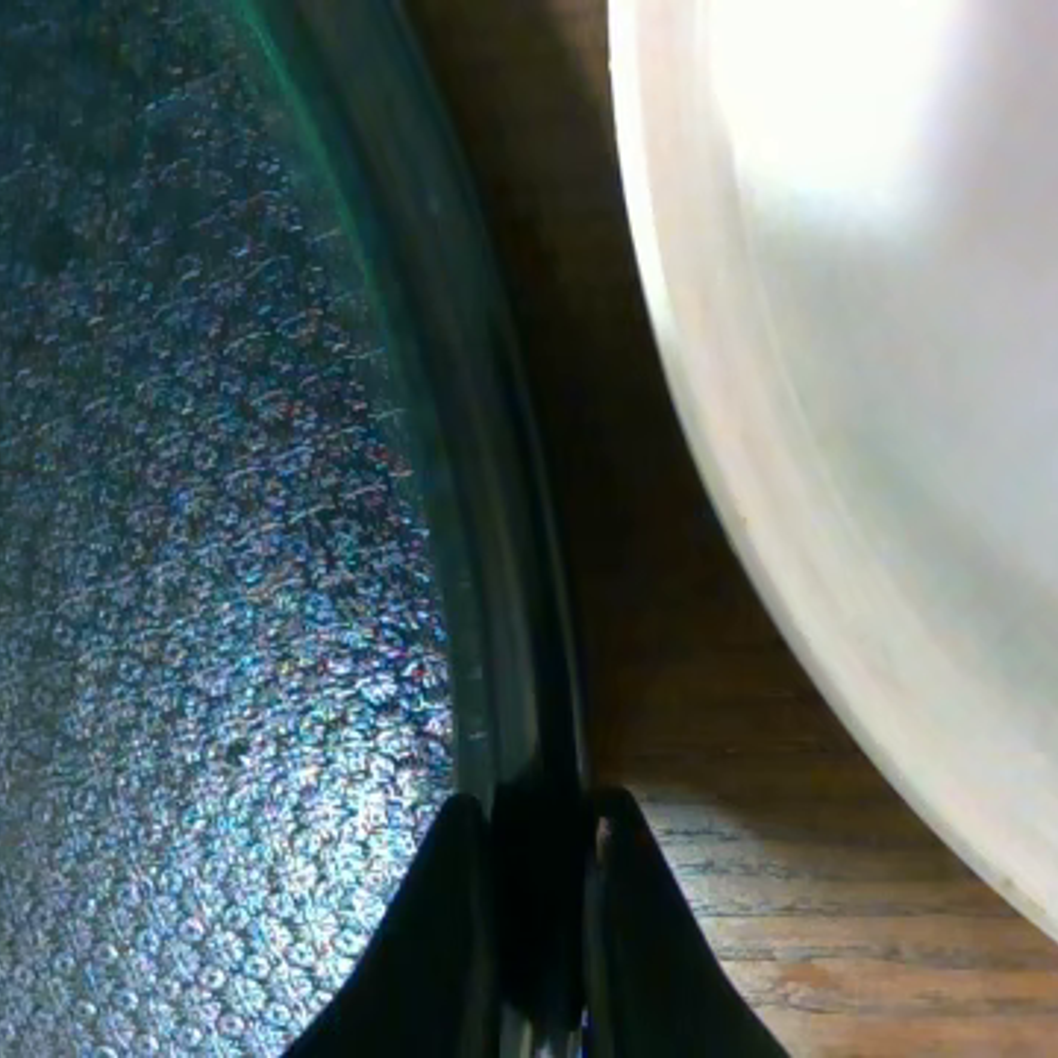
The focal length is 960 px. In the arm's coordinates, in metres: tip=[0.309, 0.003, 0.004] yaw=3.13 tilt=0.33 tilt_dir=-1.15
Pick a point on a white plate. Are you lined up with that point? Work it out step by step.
White plate: pixel (1053, 236)
Going straight down, the gripper lands at: (518, 875)
Gap right in the image ≈ 0.049 m
Gap up in the image ≈ 0.062 m
Image right, in the arm's axes = (cos(yaw), sin(yaw)) = (cos(3.13), sin(3.13)) = (-1.000, 0.012)
Image up, in the arm's axes = (-sin(yaw), cos(yaw)) = (-0.012, -1.000)
Move = gap right × image right + gap up × image up = 0.049 × (-1.000, 0.012) + 0.062 × (-0.012, -1.000) = (-0.050, -0.061) m
New position = tip + move = (0.309, 0.003) + (-0.050, -0.061) = (0.259, -0.058) m
Length of the move = √((-0.050)² + (-0.061)²) = 0.079 m
Lined up (within 0.02 m)? 0.079 ≥ 0.02, so no
